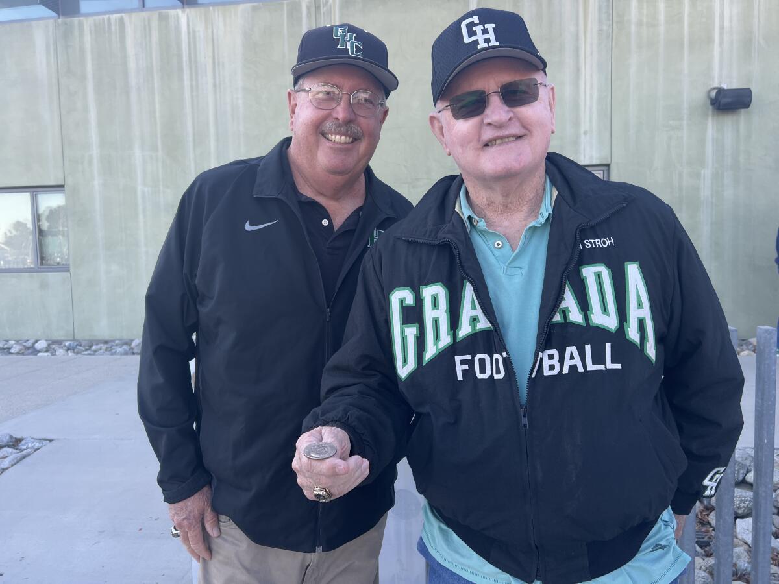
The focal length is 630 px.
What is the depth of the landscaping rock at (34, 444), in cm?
489.8
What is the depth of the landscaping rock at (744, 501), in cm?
386.3
